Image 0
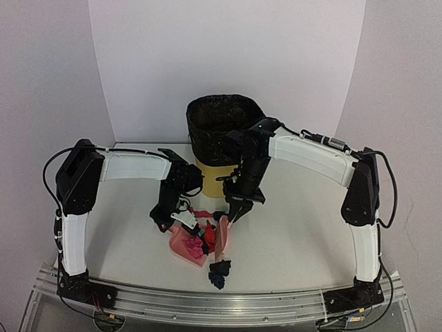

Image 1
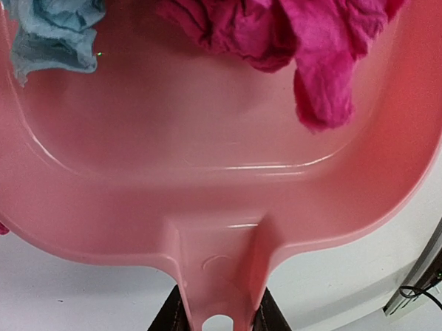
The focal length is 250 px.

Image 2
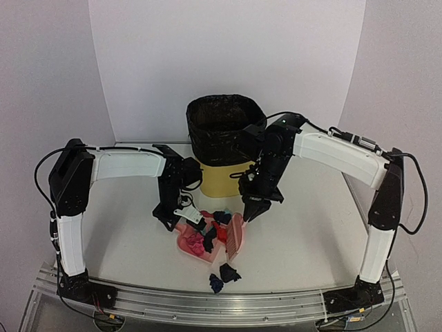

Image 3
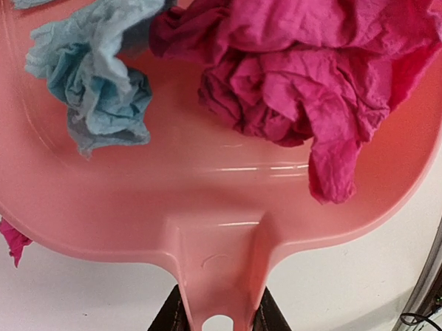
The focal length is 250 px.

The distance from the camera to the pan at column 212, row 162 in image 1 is 3.3 in.
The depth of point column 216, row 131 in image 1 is 3.1 in.
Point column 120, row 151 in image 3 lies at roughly 3.0 in from the camera.
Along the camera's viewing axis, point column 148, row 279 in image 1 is 5.4 in out.
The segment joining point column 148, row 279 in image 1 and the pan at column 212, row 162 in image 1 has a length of 3.8 in.
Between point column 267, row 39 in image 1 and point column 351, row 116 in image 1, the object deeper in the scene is point column 351, row 116 in image 1.
